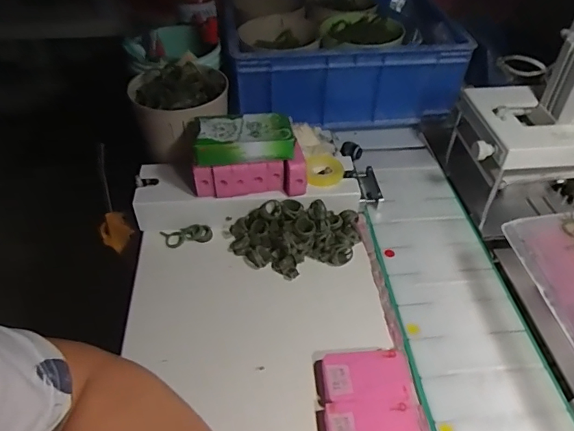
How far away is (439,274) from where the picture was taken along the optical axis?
487 mm

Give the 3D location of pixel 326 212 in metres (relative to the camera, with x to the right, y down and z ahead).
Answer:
(0.044, -0.003, 0.523)

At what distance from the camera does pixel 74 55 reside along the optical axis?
106.2cm

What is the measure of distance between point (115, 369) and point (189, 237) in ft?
0.727

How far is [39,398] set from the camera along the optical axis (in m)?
0.273

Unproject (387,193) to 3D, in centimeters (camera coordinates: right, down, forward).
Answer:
(12.5, -2.8, 58.1)

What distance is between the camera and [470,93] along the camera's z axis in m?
0.552

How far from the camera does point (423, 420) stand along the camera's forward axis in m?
0.381

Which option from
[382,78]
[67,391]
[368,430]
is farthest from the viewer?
[382,78]

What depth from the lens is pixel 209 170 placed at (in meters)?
0.485

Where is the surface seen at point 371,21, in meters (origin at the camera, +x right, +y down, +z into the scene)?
(0.123, -0.283, 0.682)

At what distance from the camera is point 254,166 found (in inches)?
19.25

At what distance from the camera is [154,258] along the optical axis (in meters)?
0.528

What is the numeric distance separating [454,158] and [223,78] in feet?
1.158

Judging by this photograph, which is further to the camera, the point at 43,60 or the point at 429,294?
the point at 43,60

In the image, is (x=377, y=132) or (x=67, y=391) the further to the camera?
(x=377, y=132)

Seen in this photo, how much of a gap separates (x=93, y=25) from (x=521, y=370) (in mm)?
996

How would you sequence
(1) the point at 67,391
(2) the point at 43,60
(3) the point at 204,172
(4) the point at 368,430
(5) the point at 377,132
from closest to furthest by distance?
(1) the point at 67,391 → (4) the point at 368,430 → (3) the point at 204,172 → (5) the point at 377,132 → (2) the point at 43,60

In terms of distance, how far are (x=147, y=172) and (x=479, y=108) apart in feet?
1.272

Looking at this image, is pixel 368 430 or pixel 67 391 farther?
pixel 368 430

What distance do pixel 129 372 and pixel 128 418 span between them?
0.034 m

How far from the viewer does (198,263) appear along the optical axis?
1.717 feet

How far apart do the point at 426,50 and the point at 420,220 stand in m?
0.232
